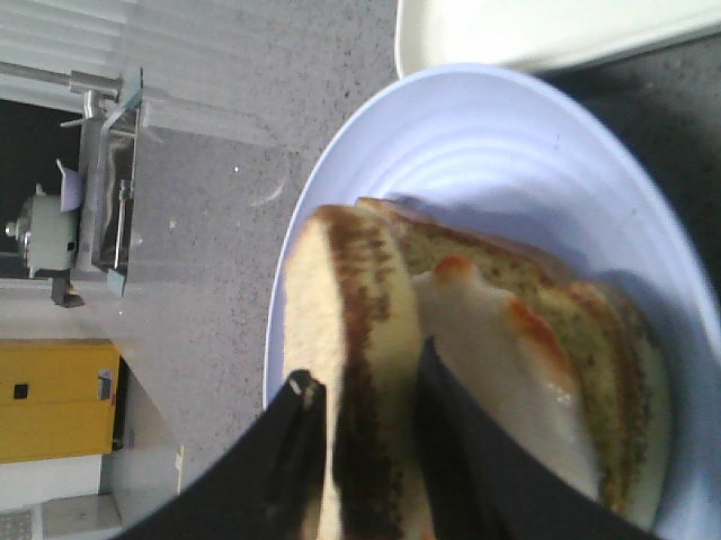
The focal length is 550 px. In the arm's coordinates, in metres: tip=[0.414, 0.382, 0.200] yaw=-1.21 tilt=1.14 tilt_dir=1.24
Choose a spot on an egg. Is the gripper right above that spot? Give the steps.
Egg: at (496, 349)
Where the gripper would land: (498, 406)
Gap right in the picture ≈ 0.000 m
Gap up in the picture ≈ 0.013 m
Picture right, in the arm's axes = (cos(yaw), sin(yaw)) = (cos(-1.21), sin(-1.21)) = (0.353, -0.936)
Picture up, in the arm's axes = (-sin(yaw), cos(yaw)) = (0.936, 0.353)
Move = gap right × picture right + gap up × picture up = 0.000 × (0.353, -0.936) + 0.013 × (0.936, 0.353) = (0.012, 0.005) m
Goal = tip + move = (0.414, 0.382) + (0.012, 0.005) = (0.426, 0.387) m
Distance to move = √(0.012² + 0.005²) = 0.013 m
Lined up (within 0.02 m)? 0.013 < 0.02, so yes
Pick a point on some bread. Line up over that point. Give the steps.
Bread: at (338, 293)
Where the gripper would land: (498, 406)
Gap right in the picture ≈ 0.003 m
Gap up in the picture ≈ 0.023 m
Picture right, in the arm's axes = (cos(yaw), sin(yaw)) = (cos(-1.21), sin(-1.21)) = (0.353, -0.936)
Picture up, in the arm's axes = (-sin(yaw), cos(yaw)) = (0.936, 0.353)
Move = gap right × picture right + gap up × picture up = 0.003 × (0.353, -0.936) + 0.023 × (0.936, 0.353) = (0.023, 0.005) m
Goal = tip + move = (0.414, 0.382) + (0.023, 0.005) = (0.437, 0.387) m
Distance to move = √(0.023² + 0.005²) = 0.024 m
Lined up before moving (within 0.02 m)? 0.024 ≥ 0.02, so no
